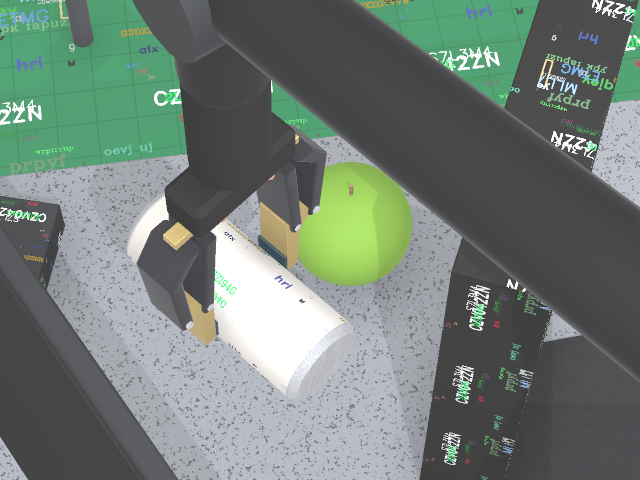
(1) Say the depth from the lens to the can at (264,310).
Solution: 88.9 cm.
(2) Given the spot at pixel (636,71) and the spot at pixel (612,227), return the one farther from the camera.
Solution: The spot at pixel (636,71).
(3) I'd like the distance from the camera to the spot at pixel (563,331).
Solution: 110.2 cm.
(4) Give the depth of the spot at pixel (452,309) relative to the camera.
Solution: 83.8 cm.
